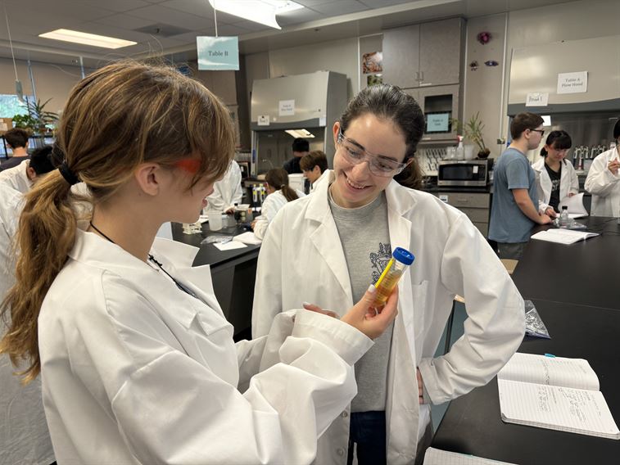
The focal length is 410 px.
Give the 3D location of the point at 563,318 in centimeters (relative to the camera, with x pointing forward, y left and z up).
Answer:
(158, -98, -33)

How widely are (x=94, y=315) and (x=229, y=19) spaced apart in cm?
493

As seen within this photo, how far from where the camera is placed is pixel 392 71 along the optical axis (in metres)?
5.19

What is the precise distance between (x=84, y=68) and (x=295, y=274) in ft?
23.1

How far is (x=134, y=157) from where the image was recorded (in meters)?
0.64

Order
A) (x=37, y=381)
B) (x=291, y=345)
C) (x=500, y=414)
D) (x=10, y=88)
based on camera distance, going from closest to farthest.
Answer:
(x=291, y=345) < (x=500, y=414) < (x=37, y=381) < (x=10, y=88)

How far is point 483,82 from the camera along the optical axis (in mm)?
5100

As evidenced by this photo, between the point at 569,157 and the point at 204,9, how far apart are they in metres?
4.40

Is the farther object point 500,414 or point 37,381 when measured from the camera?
point 37,381

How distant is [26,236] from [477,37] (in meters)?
5.54

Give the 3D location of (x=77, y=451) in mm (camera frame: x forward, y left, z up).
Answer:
(628, 358, -337)

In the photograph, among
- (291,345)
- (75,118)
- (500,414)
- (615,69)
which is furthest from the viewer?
(615,69)

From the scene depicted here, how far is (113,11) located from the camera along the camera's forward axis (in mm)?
4314

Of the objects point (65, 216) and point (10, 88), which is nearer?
point (65, 216)

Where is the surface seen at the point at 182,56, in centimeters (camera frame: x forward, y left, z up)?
(653, 204, 282)

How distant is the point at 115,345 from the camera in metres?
0.58

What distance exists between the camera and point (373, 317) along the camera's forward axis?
2.95 feet

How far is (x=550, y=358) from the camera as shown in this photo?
49.7 inches

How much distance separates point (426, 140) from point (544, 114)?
1312 mm

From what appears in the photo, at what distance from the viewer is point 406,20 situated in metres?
4.92

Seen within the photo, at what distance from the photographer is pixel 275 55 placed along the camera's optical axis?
6476 mm

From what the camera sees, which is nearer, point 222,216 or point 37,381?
point 37,381

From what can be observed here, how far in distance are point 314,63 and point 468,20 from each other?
7.34ft
